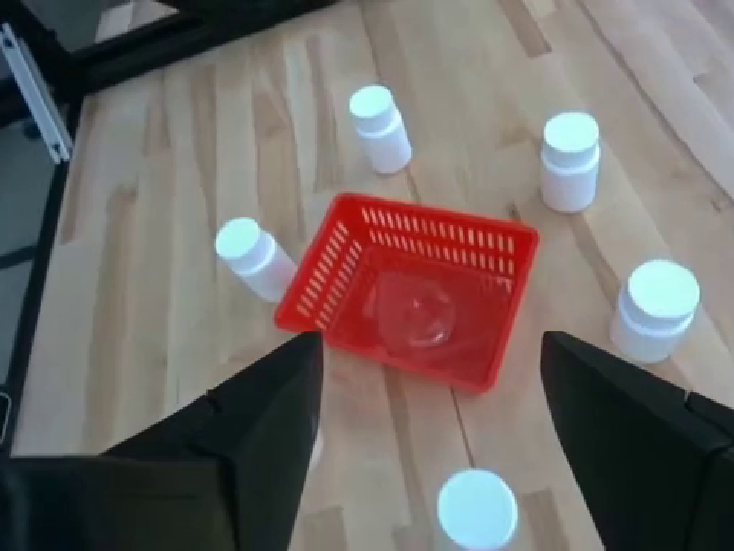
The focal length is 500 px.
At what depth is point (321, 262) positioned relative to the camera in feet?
1.206

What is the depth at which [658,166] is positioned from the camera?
37.1 centimetres

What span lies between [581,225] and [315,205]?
227mm

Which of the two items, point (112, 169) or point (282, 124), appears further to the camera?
point (112, 169)

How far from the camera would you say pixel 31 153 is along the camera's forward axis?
2202 mm

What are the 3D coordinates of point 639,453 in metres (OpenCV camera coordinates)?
(0.040, 0.026, 0.070)

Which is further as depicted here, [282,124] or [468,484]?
[282,124]

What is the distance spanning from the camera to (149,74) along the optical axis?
0.640 metres

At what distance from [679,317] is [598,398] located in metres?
0.213

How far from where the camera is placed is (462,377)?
1.110ft

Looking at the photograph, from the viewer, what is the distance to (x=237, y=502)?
0.062 metres

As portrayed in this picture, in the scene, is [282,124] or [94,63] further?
[94,63]

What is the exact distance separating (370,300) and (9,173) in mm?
2391

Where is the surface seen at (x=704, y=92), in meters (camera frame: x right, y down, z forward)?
(0.279, -0.151, 0.390)

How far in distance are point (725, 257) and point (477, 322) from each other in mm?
175

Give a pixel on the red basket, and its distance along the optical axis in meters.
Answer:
[415, 291], 0.380 meters

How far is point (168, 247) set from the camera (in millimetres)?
481

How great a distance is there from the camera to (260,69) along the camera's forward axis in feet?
1.894
